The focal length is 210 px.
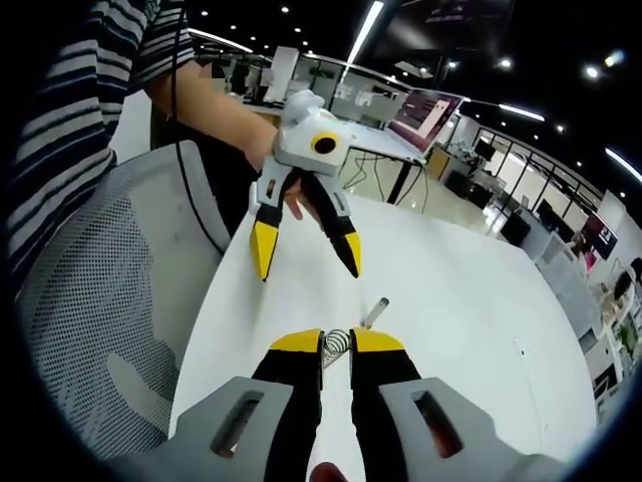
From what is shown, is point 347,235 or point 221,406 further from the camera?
point 347,235

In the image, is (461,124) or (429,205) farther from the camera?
(461,124)

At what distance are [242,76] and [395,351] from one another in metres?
5.859

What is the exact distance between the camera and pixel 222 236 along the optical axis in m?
0.310

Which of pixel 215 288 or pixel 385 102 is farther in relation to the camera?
pixel 385 102

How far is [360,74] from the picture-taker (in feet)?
14.028

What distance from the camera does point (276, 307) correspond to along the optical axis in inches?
10.03

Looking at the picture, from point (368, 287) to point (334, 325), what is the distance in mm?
96

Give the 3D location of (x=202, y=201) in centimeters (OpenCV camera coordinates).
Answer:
(-18.2, -5.3, 26.1)

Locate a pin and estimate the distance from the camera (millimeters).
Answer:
(375, 312), 245 millimeters

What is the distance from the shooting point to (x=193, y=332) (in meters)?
0.189

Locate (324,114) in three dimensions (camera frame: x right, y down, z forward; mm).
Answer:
(-6, -130, 198)

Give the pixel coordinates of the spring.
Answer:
(337,344)

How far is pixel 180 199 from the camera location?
0.722 ft

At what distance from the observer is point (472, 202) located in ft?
13.941

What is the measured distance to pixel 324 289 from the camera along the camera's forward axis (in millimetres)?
301

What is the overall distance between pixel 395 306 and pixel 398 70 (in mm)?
6192

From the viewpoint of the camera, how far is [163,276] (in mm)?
188

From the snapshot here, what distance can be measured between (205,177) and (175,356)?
245 millimetres
